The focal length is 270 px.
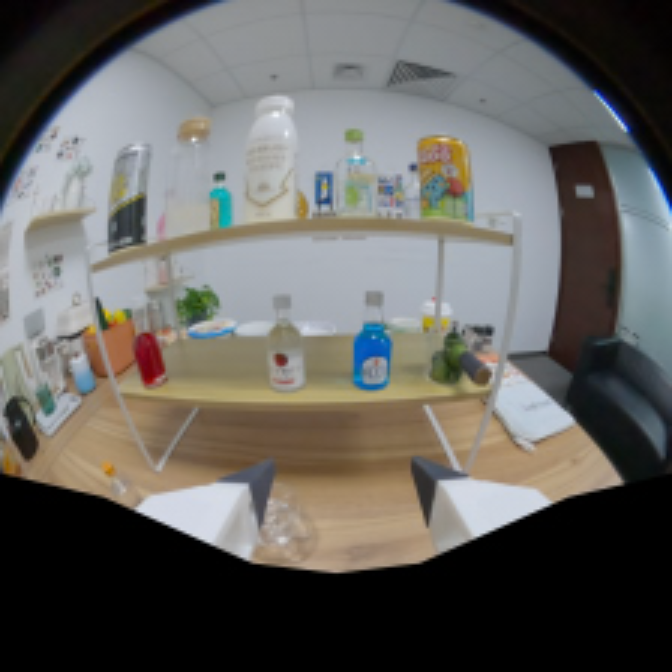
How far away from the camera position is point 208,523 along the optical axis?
62mm

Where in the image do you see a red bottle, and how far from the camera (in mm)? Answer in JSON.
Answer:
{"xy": [151, 358], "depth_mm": 259}

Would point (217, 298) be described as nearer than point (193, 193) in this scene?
No

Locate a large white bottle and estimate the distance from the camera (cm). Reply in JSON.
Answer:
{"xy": [271, 157], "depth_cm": 18.7}

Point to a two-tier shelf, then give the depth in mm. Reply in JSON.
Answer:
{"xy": [301, 394], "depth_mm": 268}

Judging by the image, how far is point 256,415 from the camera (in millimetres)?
482

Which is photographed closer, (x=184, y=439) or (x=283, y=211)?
(x=283, y=211)

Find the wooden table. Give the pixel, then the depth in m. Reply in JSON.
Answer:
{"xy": [346, 478], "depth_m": 0.339}

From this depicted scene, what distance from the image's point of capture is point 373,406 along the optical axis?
25.7 cm

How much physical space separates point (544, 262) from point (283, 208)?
2930 millimetres

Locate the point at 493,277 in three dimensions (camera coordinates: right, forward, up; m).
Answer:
(1.441, 2.047, 0.554)

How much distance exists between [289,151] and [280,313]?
0.160 metres

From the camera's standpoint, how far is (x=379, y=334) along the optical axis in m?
0.259

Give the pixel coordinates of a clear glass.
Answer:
(286, 529)

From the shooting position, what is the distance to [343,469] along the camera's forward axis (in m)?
0.356

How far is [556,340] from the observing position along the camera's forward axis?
7.143 feet

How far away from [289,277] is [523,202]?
2.373 metres

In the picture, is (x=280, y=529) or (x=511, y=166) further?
(x=511, y=166)

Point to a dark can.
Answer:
(130, 196)

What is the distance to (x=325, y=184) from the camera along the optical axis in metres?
1.764

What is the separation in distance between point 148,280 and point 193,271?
0.597 metres

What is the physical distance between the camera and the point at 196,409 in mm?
483

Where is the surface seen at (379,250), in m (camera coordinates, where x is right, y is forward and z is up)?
(0.341, 1.971, 0.689)
